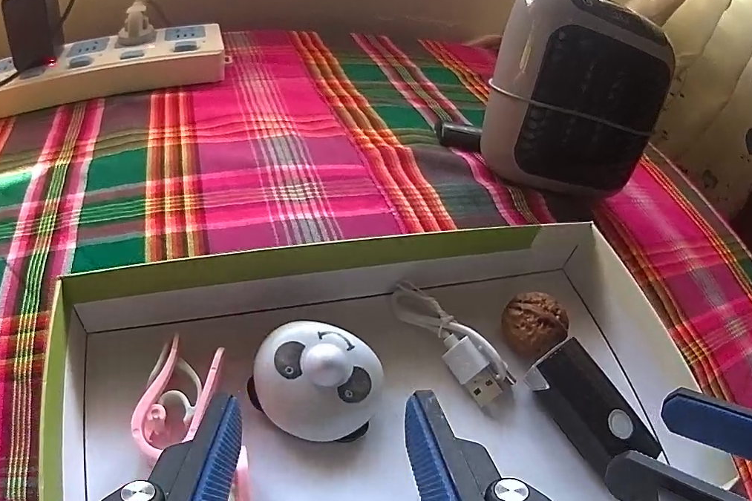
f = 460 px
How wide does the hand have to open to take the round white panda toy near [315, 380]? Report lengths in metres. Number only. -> 0.044
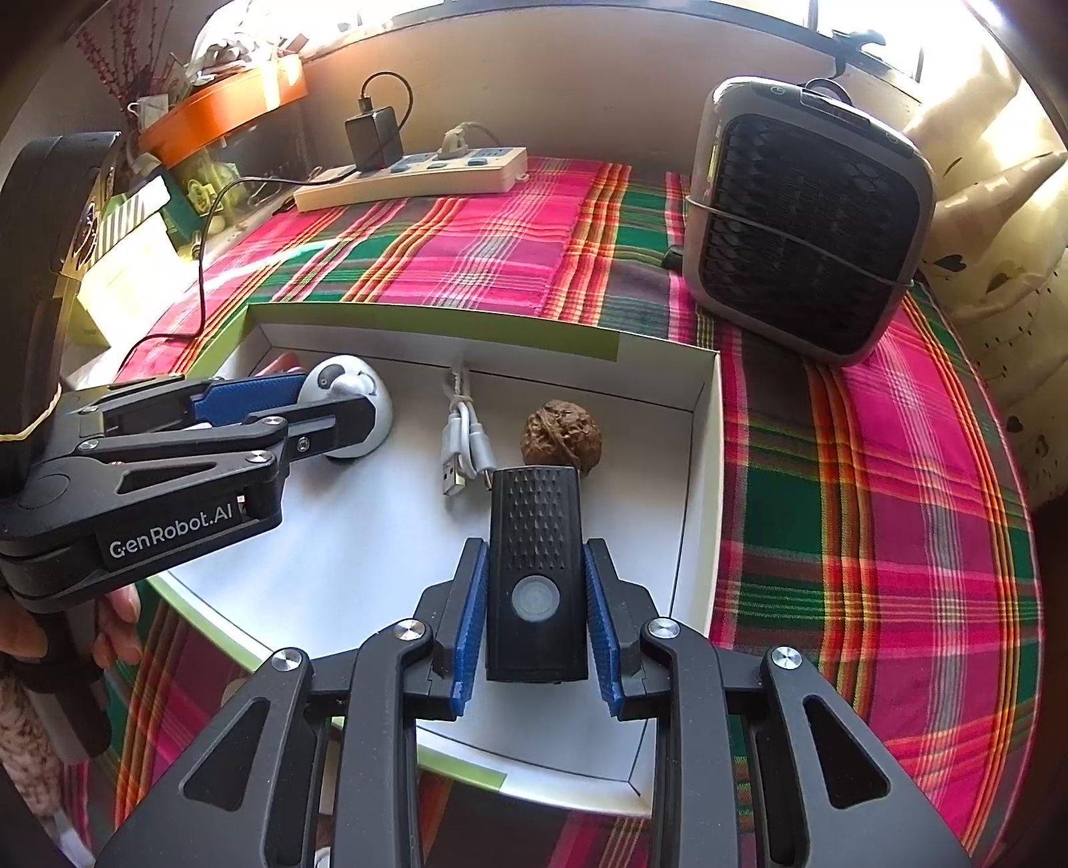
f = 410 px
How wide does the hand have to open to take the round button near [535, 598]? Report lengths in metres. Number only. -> 0.013
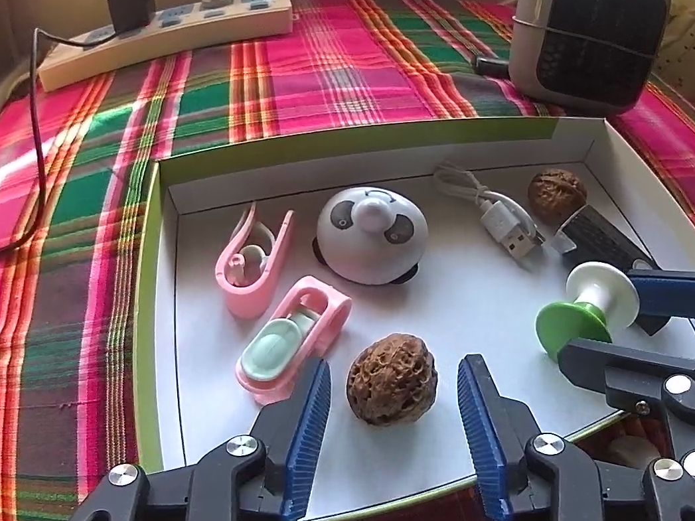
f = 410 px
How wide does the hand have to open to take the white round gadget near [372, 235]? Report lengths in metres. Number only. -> 0.044
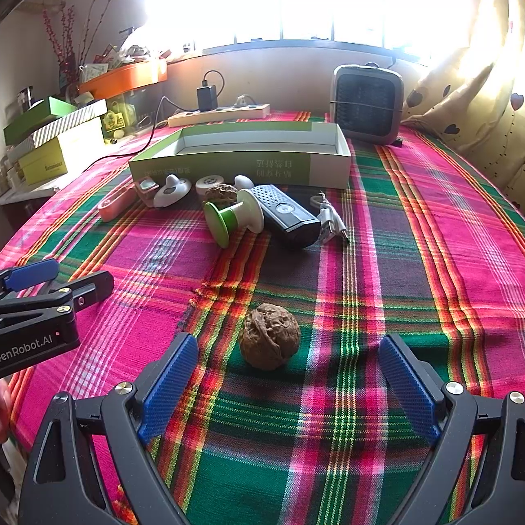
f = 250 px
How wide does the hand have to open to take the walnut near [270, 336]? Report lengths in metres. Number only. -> 0.025
